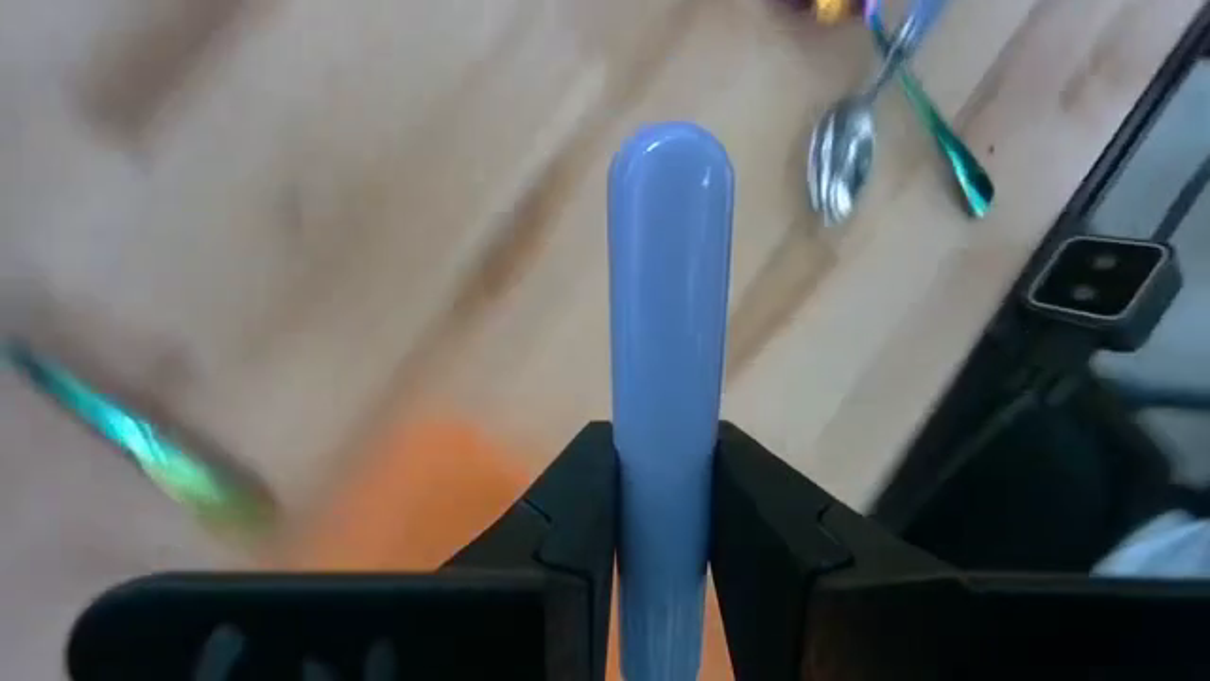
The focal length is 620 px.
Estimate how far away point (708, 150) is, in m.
0.072
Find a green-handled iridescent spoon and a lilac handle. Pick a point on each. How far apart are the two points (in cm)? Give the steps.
Green-handled iridescent spoon: pixel (208, 483), depth ≈ 18.4 cm
Lilac handle: pixel (670, 171), depth ≈ 7.2 cm
Difference across the image ≈ 14.3 cm
Depth difference = 18.4 - 7.2 = 11.2 cm
Distance = √(difference across the image² + depth difference²) = √(14.3² + 11.2²) = 18.2 cm
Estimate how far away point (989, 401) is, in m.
0.311
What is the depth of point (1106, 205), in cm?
32.4
